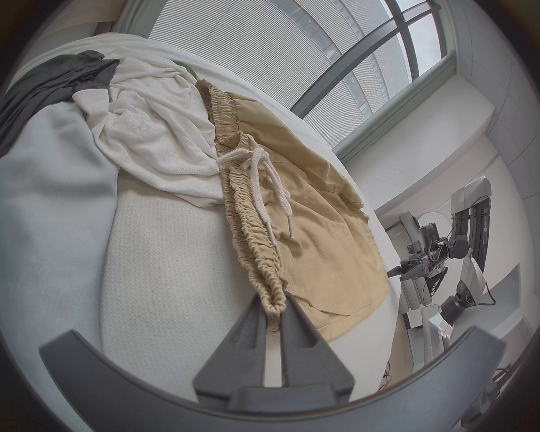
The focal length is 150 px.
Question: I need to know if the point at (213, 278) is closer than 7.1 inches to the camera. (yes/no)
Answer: yes

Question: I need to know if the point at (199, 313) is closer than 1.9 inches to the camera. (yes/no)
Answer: no

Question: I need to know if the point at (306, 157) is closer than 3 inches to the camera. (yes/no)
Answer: no

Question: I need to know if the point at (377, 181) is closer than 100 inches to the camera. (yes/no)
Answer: yes

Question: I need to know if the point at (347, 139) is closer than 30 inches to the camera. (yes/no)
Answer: no

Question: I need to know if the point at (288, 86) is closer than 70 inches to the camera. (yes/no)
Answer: yes

